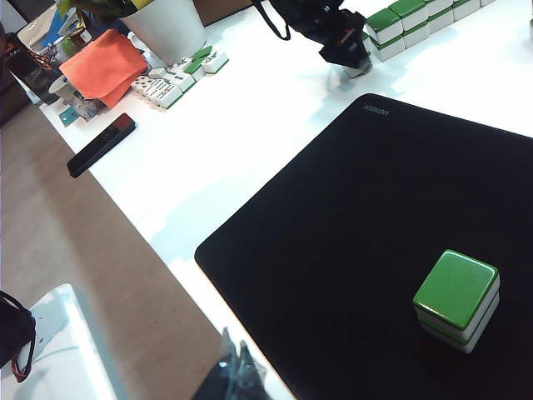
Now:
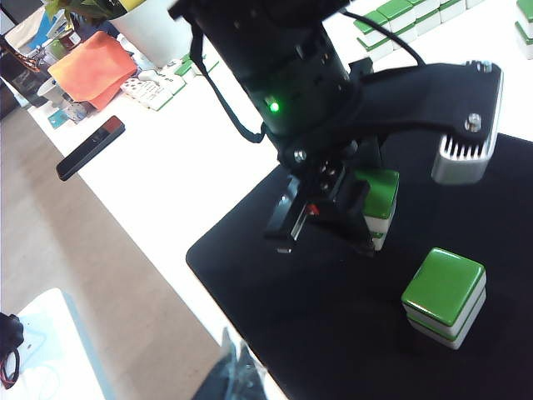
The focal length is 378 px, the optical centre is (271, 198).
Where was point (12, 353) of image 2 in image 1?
[25, 347]
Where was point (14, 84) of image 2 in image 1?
[26, 82]
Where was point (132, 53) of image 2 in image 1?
[142, 51]
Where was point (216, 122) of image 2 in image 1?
[226, 121]
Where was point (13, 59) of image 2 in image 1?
[26, 57]
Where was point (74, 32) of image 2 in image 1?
[85, 30]
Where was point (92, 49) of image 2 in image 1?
[102, 47]
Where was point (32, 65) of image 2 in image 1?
[44, 62]
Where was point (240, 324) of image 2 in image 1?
[249, 323]
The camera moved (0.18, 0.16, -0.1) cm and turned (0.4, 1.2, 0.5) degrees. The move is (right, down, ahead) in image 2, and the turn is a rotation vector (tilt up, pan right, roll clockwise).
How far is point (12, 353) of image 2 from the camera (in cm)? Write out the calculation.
Match in image 1: (25, 347)
Lens distortion: small
With the camera's turn undone = (25, 347) rotated by (-0.4, -1.2, -0.5) degrees = (14, 354)
Disparity in x = 14 − 12 = 2 px, too small to triangulate
Depth ≈ 45.1 cm
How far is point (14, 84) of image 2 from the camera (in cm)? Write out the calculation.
Match in image 1: (26, 82)
Lens distortion: small
With the camera's turn undone = (26, 82) rotated by (-0.4, -1.2, -0.5) degrees = (14, 85)
Disparity in y = 85 − 84 = 1 px, too small to triangulate
Depth ≈ 104.5 cm
